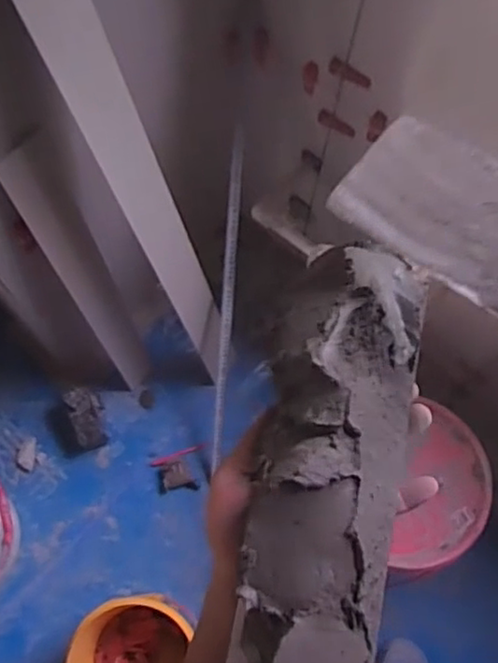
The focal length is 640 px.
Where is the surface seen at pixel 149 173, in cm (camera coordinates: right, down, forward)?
(-14.7, -23.0, 95.1)

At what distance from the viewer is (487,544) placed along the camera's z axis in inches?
57.85

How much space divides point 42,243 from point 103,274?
170 millimetres

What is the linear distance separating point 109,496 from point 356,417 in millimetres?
1150

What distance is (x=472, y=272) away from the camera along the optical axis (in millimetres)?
384

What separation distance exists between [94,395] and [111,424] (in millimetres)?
79

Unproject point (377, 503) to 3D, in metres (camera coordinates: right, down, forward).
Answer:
(0.078, 0.106, 0.391)

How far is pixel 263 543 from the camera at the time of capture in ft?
1.216

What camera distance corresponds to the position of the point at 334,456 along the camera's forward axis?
15.07 inches

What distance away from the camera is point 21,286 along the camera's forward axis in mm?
1099

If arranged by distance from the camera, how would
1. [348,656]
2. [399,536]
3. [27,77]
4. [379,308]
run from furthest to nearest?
[399,536] → [27,77] → [379,308] → [348,656]

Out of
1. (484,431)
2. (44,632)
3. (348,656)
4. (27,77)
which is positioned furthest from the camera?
(484,431)

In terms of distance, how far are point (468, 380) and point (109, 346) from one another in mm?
830

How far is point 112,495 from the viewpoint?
1.431m

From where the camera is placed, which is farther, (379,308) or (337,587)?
(379,308)

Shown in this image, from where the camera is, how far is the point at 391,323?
0.433 metres

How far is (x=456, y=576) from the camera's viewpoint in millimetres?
1432

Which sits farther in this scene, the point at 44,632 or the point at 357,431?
the point at 44,632

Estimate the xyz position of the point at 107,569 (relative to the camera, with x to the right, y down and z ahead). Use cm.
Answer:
(-31.6, 53.2, 138.9)

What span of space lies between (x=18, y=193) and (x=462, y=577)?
1.218 metres

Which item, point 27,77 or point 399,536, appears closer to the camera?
point 27,77

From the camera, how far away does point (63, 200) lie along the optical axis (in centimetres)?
100.6

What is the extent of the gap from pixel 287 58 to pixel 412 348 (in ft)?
2.799
